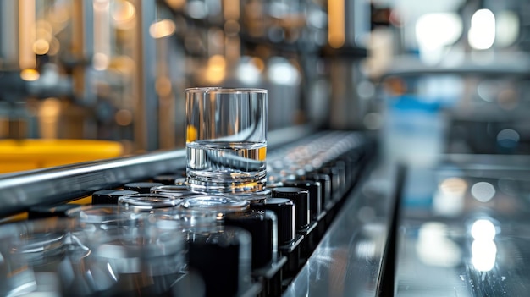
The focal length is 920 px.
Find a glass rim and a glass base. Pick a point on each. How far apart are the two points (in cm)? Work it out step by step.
Glass rim: at (224, 90), depth ≈ 81.0 cm
Glass base: at (225, 185), depth ≈ 78.6 cm
Offset across the image ≈ 8.3 cm
Depth offset = 81.0 - 78.6 = 2.4 cm
Straight-line distance = √(offset across the image² + depth offset²) = √(8.3² + 2.4²) = 8.6 cm
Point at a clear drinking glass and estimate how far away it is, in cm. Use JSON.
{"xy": [226, 140], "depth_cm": 81.2}
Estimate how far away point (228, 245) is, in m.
0.58
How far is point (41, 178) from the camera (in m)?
0.73
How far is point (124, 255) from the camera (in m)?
0.58
